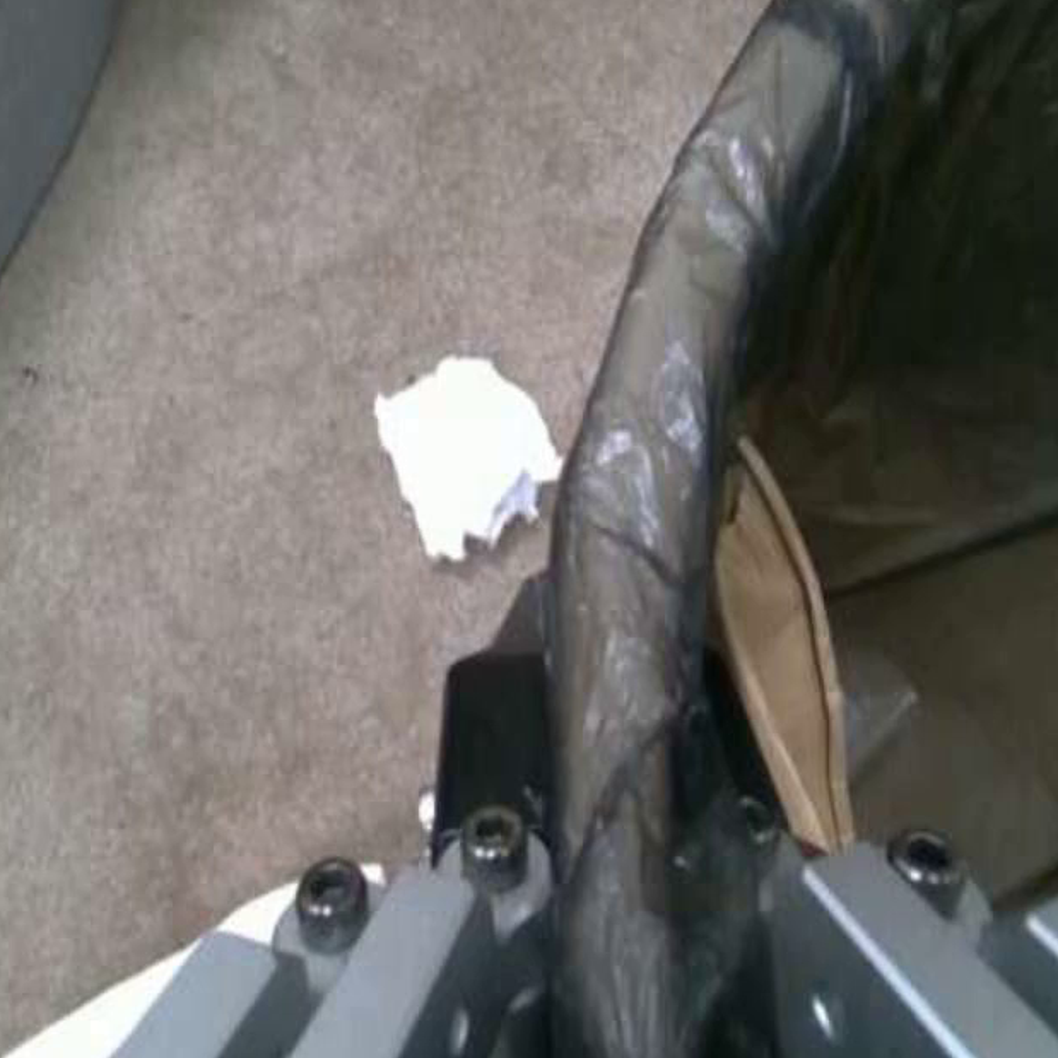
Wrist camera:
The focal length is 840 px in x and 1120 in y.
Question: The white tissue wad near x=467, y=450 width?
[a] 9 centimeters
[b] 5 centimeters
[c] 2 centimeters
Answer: a

